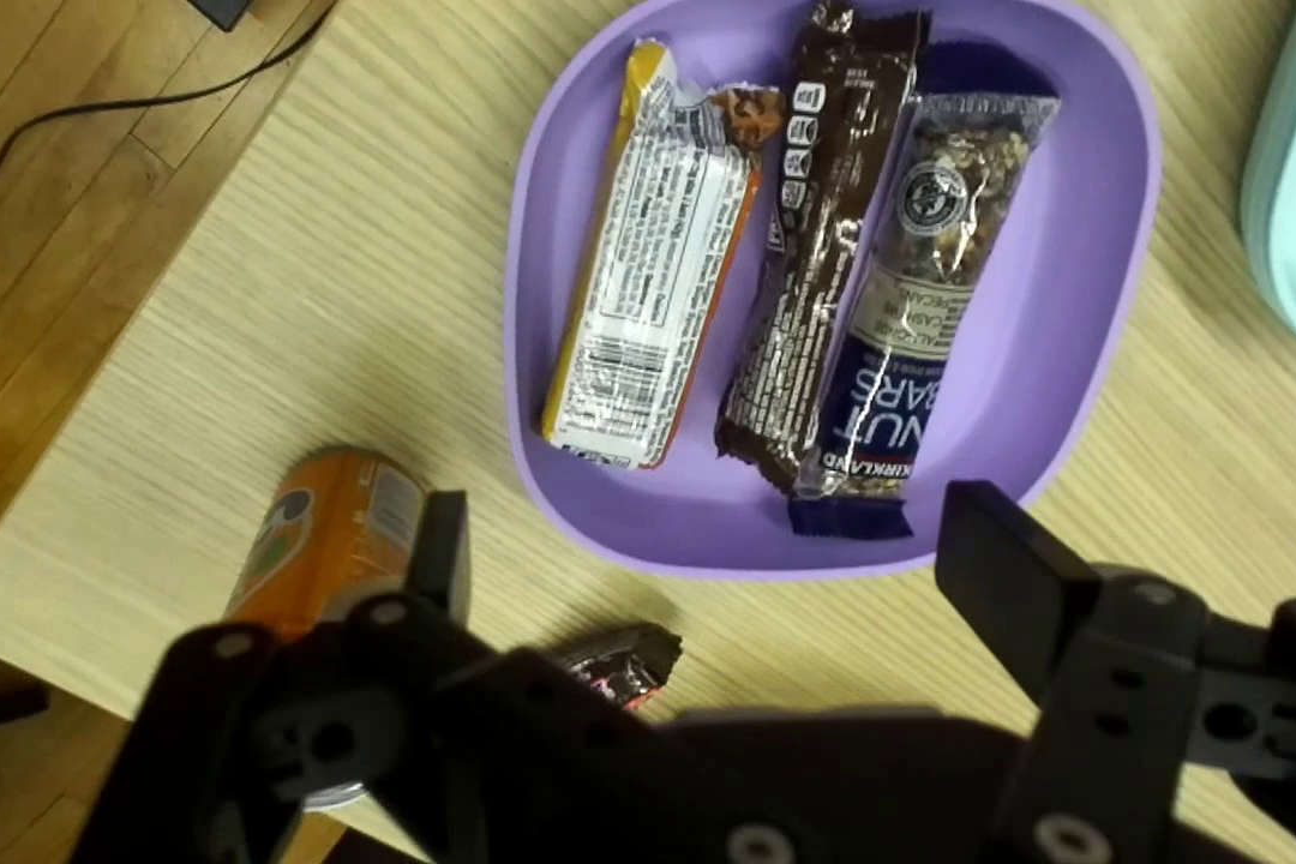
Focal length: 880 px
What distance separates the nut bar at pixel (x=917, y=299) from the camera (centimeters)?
25.9cm
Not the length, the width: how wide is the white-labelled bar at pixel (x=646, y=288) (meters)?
0.039m
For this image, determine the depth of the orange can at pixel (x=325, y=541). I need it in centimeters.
24.8cm
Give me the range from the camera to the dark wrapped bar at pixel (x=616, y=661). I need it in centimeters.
31.8cm
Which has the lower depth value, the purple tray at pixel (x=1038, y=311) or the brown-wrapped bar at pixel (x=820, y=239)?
The brown-wrapped bar
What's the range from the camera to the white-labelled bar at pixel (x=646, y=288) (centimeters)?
25.1cm
